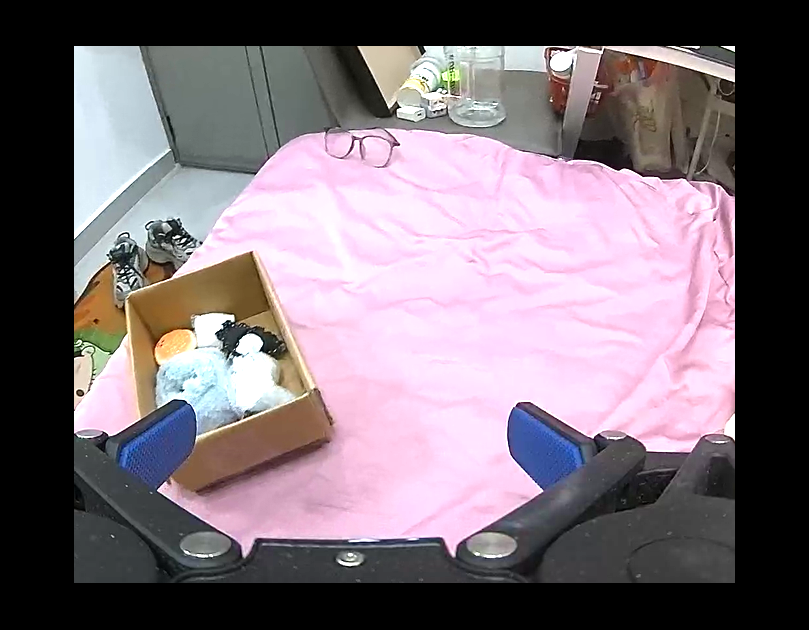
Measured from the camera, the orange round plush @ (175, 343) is 0.490 metres away.
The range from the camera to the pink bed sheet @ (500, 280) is 0.581 metres.
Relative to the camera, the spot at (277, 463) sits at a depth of 0.439 metres.
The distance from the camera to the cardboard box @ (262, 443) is 0.399 metres.
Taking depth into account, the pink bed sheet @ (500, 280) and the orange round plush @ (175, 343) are 0.382 metres apart.
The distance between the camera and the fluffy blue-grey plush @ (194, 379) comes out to 0.425 metres.
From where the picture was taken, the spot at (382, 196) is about 0.698 metres away.
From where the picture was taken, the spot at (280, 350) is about 0.518 metres away.
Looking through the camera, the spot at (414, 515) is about 0.400 metres away.
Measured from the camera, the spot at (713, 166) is 1.016 metres away.
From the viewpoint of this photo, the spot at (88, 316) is 1.177 metres away.
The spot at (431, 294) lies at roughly 0.575 metres from the camera.
